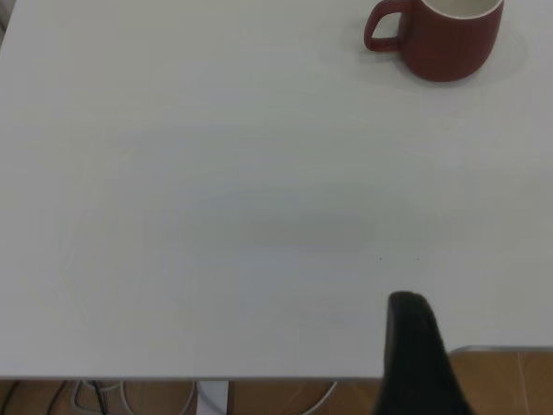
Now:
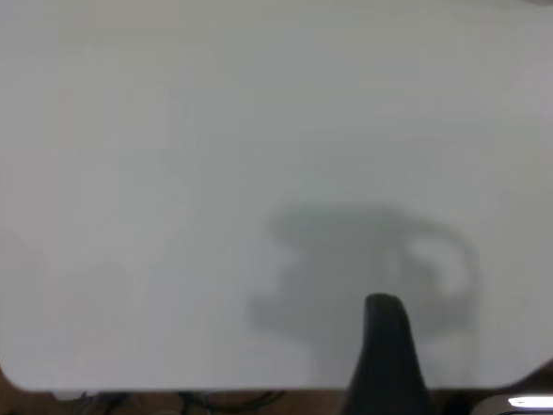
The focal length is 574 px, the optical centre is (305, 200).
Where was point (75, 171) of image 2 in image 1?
[35, 178]
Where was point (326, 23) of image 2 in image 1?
[271, 86]
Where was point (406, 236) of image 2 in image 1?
[323, 244]
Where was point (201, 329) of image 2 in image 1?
[124, 320]
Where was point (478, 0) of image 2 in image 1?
[385, 81]
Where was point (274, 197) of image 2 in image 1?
[211, 207]
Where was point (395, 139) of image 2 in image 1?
[319, 169]
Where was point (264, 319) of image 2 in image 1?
[187, 311]
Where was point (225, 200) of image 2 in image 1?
[167, 208]
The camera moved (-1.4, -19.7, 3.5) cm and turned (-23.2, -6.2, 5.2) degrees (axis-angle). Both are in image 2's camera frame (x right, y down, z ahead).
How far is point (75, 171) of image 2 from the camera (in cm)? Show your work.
Match in image 1: (35, 178)
Lens distortion: small
Without the rotation = (35, 178) rotated by (23.2, 6.2, -5.2) degrees = (75, -41)
Shift in y = -41 - 171 = -212 px
Pixels from centre = -41 - 200 = -241 px
Depth = (focal length * move down - pixels from centre * move ahead) / shift = (574 * (-19.7) - (-241) * 3.5) / (-212) = (-11307.8 - (-843.5)) / (-212) = -10464.3 / (-212) = 49.4 cm
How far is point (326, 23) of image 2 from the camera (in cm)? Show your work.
Match in image 1: (271, 86)
Lens distortion: small
Without the rotation = (271, 86) rotated by (23.2, 6.2, -5.2) degrees = (309, -191)
Shift in y = -191 - 23 = -214 px
Pixels from centre = -191 - 200 = -391 px
Depth = (focal length * move down - pixels from centre * move ahead) / shift = (574 * (-19.7) - (-391) * 3.5) / (-214) = (-11307.8 - (-1368.5)) / (-214) = -9939.3 / (-214) = 46.4 cm
